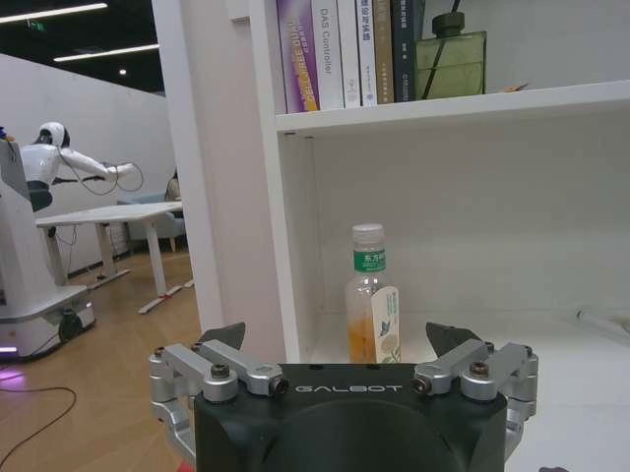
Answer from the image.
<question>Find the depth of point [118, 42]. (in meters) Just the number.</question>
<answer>6.11</answer>
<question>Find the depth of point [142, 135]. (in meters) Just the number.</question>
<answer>5.26</answer>
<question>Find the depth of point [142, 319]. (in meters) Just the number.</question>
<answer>2.81</answer>
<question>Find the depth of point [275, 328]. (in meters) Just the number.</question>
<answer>0.78</answer>
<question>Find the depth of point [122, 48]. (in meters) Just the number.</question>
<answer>6.09</answer>
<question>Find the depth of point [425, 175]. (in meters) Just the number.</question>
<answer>0.66</answer>
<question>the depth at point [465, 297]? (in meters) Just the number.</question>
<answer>0.69</answer>
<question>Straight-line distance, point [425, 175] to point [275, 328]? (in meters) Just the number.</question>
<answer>0.42</answer>
